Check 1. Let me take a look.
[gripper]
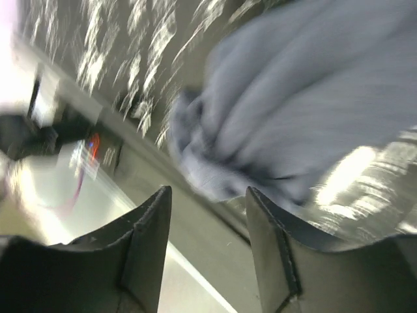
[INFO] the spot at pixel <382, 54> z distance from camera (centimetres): 19.3
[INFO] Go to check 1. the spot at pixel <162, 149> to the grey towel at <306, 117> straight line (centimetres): 21.0
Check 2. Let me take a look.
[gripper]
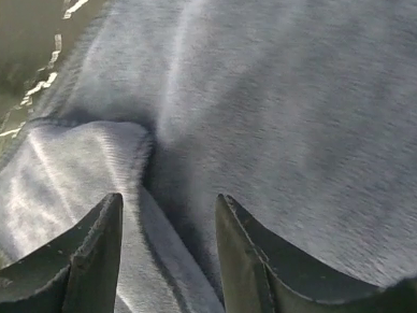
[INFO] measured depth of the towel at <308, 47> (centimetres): 15.4
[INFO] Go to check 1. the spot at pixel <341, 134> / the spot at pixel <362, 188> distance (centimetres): 5.4
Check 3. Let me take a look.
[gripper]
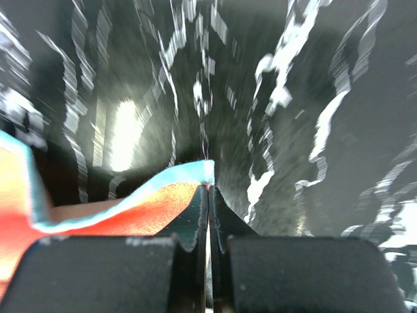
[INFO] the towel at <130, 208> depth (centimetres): 18.6
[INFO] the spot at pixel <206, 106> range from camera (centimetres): 18.2
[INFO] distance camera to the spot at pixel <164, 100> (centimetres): 18.3
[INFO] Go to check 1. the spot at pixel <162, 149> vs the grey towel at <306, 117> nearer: grey towel at <306, 117>
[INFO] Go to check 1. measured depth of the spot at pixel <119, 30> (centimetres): 35.4
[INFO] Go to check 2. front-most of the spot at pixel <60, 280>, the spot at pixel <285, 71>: spot at pixel <60, 280>
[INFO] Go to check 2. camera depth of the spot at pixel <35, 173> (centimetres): 24.9
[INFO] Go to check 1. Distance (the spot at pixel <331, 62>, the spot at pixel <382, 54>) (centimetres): 3.7
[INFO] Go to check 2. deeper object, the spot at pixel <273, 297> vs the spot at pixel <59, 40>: spot at pixel <59, 40>
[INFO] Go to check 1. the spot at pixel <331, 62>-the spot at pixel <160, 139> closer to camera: spot at pixel <331, 62>
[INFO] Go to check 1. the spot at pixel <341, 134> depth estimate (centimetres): 22.7
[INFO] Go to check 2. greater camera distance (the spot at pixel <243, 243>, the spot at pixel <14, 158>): spot at pixel <14, 158>
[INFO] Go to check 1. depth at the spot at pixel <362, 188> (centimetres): 23.0
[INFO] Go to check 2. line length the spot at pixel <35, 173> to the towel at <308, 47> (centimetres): 17.8
